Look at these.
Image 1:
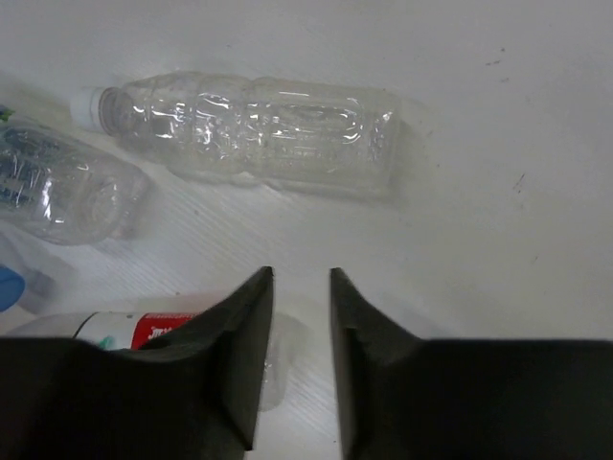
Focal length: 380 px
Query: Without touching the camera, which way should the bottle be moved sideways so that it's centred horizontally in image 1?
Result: right
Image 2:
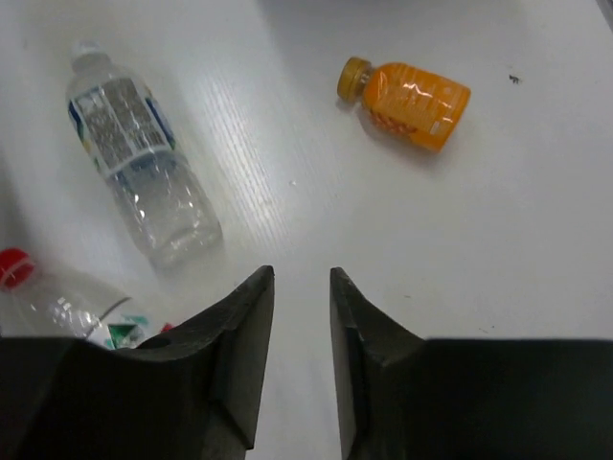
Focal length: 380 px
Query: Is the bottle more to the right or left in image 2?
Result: left
